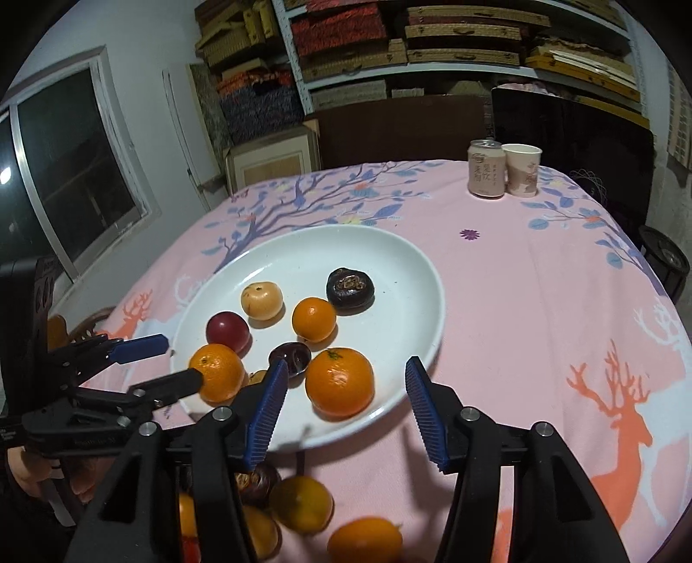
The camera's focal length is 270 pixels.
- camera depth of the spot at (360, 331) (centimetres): 22
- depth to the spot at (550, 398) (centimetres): 14
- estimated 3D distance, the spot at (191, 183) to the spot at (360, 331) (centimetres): 156
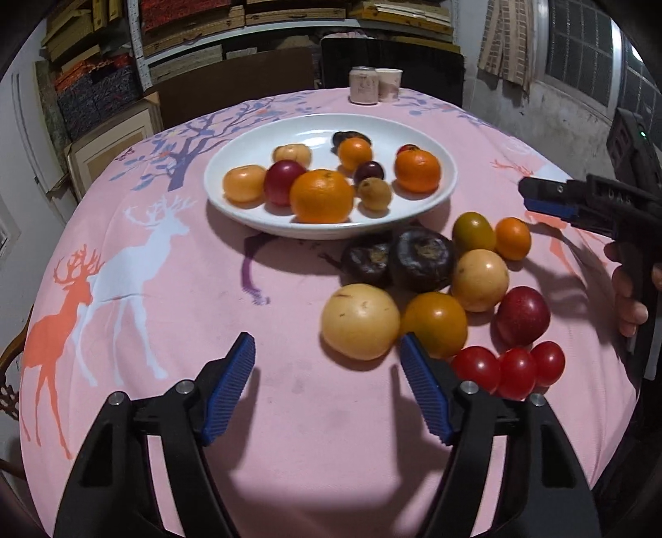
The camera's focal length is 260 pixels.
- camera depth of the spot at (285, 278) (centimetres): 18
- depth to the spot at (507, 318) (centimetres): 12
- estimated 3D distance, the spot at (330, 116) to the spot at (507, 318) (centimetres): 33
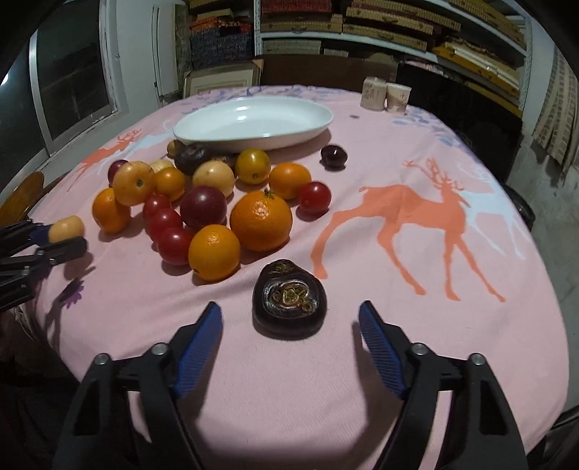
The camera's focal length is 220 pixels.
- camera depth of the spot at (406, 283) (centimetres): 15
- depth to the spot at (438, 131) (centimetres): 39
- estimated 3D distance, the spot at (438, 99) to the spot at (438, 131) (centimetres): 267
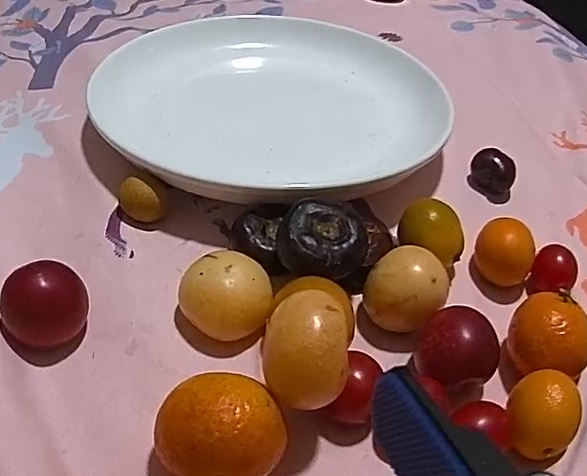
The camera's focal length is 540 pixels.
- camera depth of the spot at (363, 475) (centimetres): 20
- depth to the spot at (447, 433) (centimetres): 9
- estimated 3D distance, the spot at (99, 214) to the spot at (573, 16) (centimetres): 183
